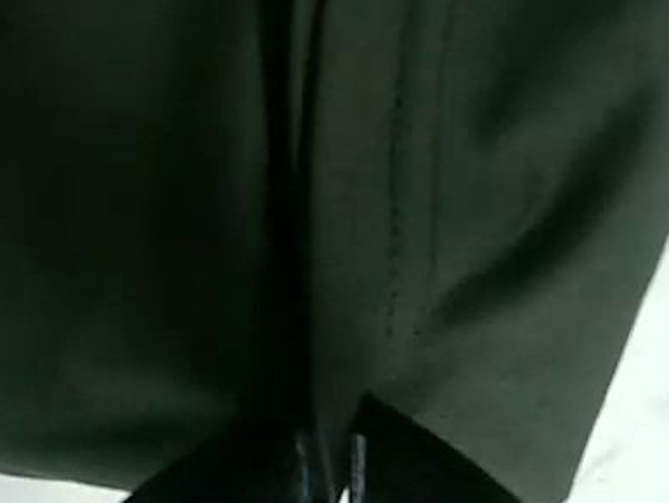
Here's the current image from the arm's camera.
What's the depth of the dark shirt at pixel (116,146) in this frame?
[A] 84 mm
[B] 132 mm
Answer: B
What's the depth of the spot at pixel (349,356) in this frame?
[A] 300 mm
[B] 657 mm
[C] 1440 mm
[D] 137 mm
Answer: D
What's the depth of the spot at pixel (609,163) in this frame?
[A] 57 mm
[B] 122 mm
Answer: B
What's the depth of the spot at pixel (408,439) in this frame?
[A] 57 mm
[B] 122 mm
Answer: B
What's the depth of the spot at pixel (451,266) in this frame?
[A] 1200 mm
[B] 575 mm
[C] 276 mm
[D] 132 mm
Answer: D
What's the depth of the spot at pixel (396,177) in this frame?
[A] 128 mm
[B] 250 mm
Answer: A
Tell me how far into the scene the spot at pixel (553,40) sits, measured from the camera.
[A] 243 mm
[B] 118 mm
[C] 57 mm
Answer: B
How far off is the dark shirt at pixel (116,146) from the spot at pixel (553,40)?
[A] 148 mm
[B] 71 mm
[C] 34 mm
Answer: B
